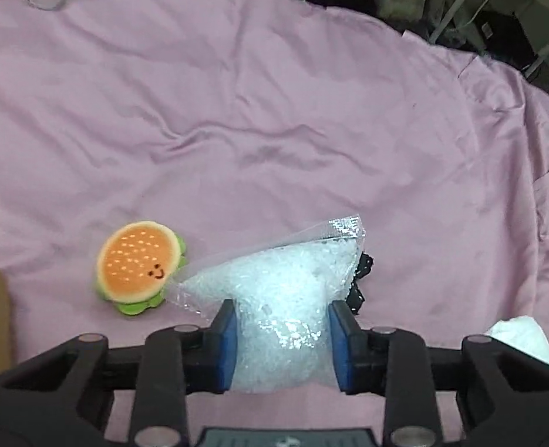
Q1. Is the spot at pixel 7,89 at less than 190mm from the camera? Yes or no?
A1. No

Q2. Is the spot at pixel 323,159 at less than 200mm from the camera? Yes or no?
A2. No

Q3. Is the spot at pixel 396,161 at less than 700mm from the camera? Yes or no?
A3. Yes

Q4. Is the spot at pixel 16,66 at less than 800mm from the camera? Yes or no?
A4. Yes

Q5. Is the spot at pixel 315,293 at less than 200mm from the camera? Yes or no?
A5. Yes

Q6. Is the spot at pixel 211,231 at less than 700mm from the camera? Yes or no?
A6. Yes

